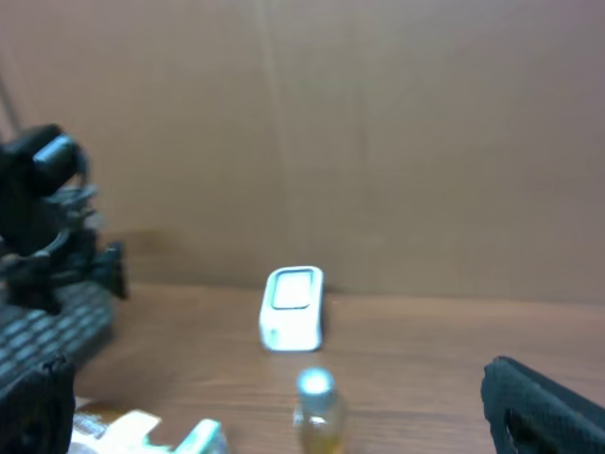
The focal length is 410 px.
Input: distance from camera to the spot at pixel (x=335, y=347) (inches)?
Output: 25 in
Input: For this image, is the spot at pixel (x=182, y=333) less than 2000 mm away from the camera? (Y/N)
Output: Y
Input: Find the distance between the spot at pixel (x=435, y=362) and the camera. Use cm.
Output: 57 cm
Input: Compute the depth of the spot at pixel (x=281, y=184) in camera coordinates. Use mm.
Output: 744 mm
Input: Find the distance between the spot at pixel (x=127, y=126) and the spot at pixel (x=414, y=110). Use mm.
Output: 564 mm
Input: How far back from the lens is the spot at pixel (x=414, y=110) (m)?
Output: 0.62 m
